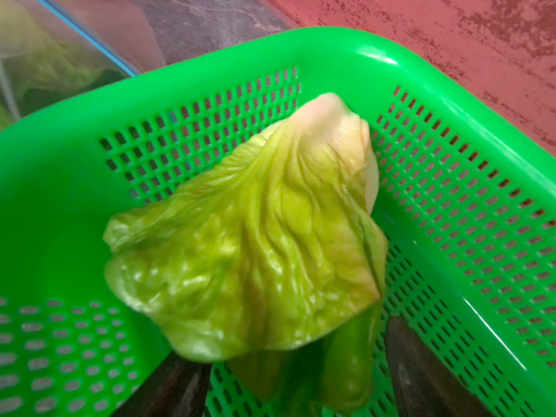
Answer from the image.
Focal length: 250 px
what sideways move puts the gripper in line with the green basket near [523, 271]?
That's 14.0 cm to the right.
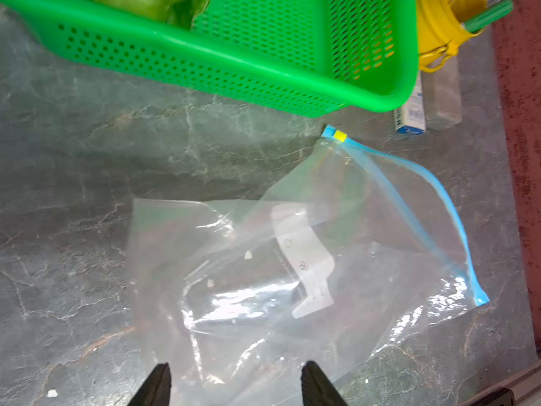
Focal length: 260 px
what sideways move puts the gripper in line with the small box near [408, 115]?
That's 25.0 cm to the right.
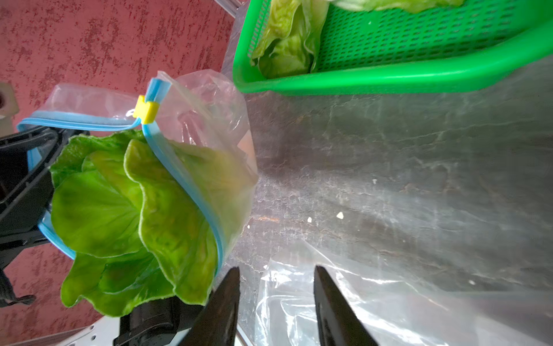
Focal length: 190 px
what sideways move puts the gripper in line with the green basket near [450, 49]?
That's 18.6 cm to the right.
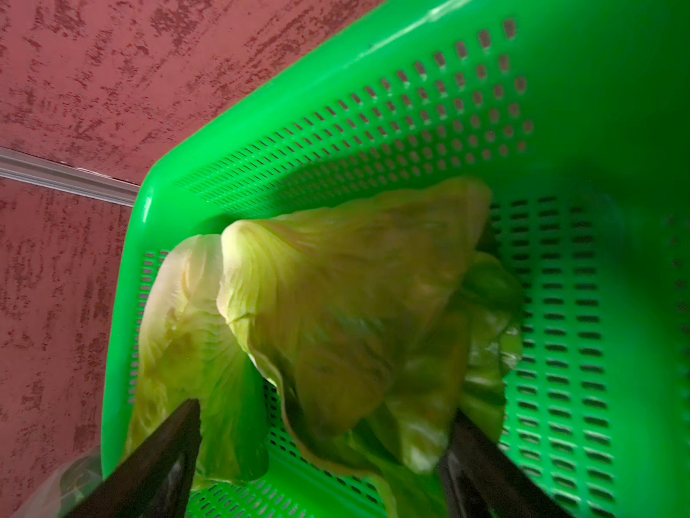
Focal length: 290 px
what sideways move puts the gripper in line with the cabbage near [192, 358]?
That's 7.7 cm to the left.
